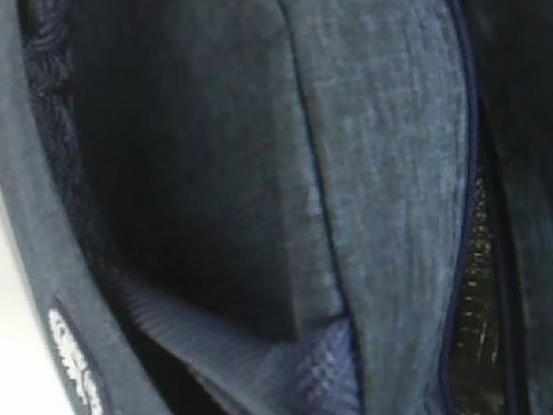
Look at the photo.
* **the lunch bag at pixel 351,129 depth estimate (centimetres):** 14.1
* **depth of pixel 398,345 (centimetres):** 14.1
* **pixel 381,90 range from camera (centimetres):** 14.4
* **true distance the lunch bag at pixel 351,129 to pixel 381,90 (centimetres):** 1.2
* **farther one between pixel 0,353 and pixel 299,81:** pixel 0,353
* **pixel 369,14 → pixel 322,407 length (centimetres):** 8.3
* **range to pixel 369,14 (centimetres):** 14.6
